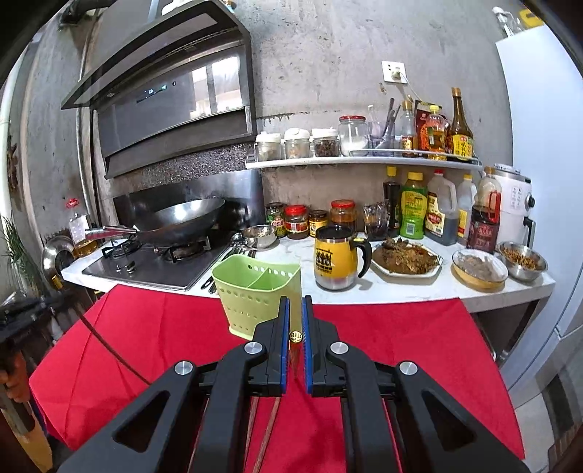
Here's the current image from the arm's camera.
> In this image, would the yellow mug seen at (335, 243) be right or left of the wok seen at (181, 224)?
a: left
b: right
b
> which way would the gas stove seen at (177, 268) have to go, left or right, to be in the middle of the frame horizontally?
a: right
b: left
a
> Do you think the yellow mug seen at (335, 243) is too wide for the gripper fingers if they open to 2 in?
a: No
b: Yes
b
